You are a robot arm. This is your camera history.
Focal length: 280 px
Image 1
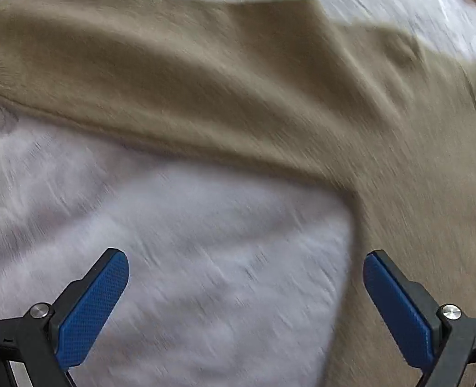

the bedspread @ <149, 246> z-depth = 167 millimeters
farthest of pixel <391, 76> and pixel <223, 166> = pixel <391, 76>
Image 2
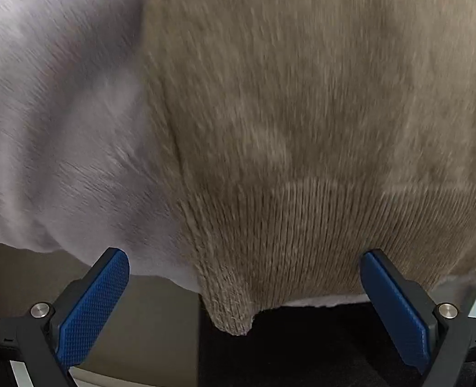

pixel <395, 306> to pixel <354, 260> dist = 39 millimeters
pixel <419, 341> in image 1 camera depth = 61 millimeters
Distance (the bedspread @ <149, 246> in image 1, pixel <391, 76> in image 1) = 249 millimeters
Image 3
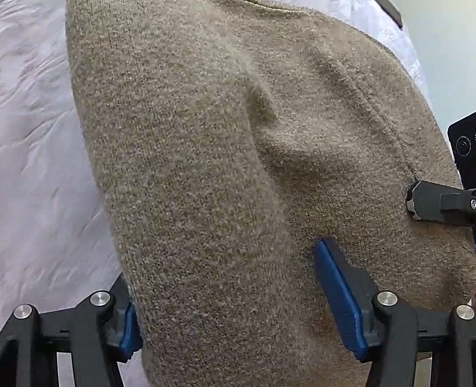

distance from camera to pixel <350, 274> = 95 millimeters
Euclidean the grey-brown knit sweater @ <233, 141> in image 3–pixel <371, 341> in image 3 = 81 millimeters
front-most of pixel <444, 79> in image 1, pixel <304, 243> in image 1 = pixel <304, 243> in image 1
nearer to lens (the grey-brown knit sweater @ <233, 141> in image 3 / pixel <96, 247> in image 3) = the grey-brown knit sweater @ <233, 141> in image 3
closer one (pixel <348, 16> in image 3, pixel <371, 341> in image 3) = pixel <371, 341> in image 3
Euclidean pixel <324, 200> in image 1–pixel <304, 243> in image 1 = 33 millimeters
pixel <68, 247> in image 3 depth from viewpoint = 182 millimeters
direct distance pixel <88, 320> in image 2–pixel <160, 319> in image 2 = 715 millimeters
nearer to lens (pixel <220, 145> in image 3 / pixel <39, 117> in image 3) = pixel <220, 145> in image 3
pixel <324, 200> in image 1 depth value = 190 millimeters
